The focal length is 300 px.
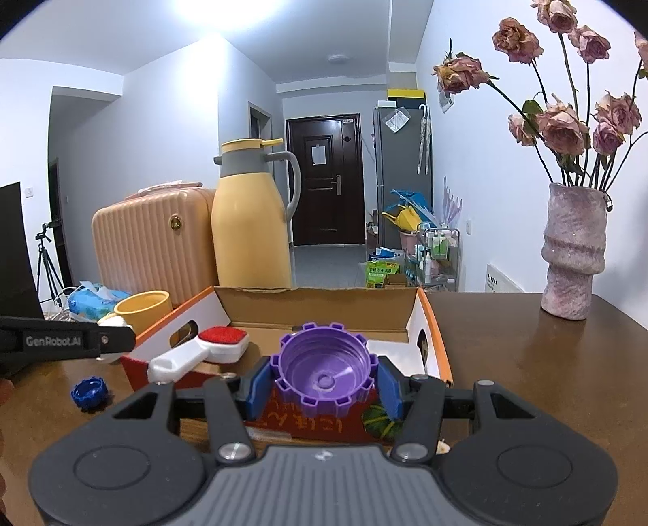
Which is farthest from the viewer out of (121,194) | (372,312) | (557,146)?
(121,194)

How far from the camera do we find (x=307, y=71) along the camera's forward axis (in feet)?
11.217

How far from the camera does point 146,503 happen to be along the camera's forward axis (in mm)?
35

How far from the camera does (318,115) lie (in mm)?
4086

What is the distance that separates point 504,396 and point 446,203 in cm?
241.4

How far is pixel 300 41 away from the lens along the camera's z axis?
8.267 feet

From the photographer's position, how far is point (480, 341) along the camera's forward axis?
39.5 centimetres

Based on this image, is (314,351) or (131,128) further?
(131,128)

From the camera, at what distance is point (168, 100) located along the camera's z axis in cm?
230.8

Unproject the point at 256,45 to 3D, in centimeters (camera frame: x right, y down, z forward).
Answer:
(-77.5, -278.9, 249.2)

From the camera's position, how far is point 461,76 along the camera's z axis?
0.284 meters

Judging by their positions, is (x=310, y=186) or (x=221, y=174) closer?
(x=221, y=174)

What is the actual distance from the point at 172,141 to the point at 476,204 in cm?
274.6

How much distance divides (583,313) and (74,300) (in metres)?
0.966

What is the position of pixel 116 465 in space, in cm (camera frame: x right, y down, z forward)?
(-4.2, 3.5, 4.2)

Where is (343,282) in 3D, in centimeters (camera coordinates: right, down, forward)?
(19.1, -10.6, 312.4)

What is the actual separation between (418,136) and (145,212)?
2.794 m

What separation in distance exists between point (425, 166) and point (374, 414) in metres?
2.939

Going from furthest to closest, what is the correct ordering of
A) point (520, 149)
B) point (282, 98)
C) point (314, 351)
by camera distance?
point (282, 98), point (520, 149), point (314, 351)

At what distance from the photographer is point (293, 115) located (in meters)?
4.141

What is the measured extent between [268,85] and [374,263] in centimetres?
309.6

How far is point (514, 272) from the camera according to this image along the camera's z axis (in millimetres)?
1089

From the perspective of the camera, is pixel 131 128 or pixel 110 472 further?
pixel 131 128
